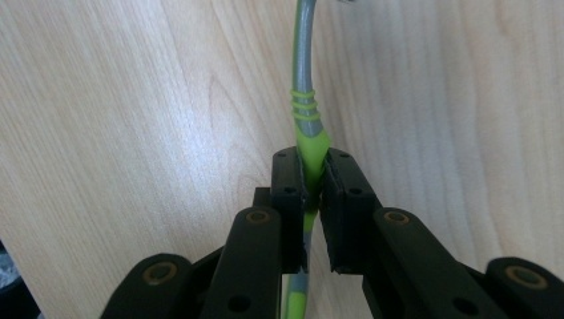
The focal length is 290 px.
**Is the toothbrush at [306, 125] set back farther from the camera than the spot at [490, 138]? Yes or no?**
no

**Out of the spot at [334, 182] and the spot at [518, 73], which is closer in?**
the spot at [334, 182]

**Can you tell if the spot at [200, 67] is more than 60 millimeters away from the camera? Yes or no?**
yes

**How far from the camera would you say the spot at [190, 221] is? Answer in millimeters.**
142 millimeters

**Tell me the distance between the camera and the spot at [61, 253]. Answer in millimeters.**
144 millimeters

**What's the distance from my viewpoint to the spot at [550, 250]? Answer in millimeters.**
149 millimeters

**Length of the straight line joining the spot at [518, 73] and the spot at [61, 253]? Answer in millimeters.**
234 millimeters

